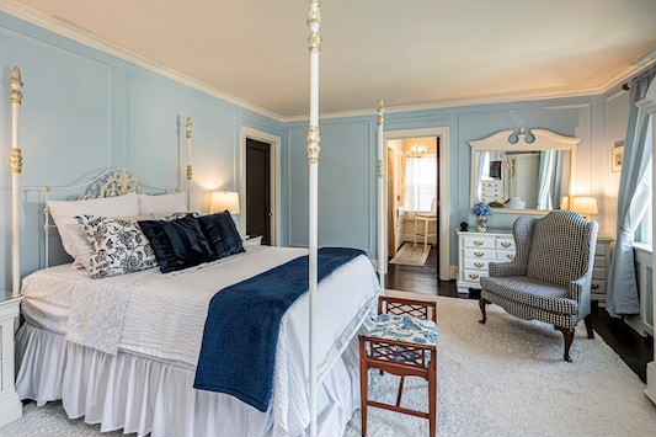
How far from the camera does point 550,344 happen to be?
2989 mm

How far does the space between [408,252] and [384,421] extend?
5.33 meters

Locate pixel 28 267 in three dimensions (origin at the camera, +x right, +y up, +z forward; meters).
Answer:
(-2.10, -0.34, 2.32)

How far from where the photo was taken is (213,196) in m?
3.80

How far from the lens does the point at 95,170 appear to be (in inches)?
108

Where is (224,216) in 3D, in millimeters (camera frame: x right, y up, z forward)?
(-909, 25, 2948)

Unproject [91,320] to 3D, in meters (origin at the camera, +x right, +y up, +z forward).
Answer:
(-1.29, -0.56, 1.84)

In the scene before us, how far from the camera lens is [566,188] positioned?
4.46m

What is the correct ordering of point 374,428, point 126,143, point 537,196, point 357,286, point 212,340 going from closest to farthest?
point 212,340
point 374,428
point 357,286
point 126,143
point 537,196

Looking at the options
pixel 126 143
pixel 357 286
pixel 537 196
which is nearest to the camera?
pixel 357 286

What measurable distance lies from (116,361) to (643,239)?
458cm

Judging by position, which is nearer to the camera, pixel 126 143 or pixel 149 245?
pixel 149 245

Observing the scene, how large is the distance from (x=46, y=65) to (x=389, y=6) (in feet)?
8.26

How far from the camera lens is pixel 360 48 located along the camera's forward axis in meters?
2.94

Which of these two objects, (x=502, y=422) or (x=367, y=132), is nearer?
(x=502, y=422)

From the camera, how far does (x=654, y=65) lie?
313 cm

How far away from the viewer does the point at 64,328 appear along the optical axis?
1.98 metres

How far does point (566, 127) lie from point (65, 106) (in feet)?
17.8

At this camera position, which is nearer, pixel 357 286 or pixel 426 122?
pixel 357 286

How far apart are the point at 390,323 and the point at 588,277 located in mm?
1901

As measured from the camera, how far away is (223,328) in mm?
1562

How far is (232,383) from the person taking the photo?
59.3 inches

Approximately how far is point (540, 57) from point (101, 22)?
3.77 meters
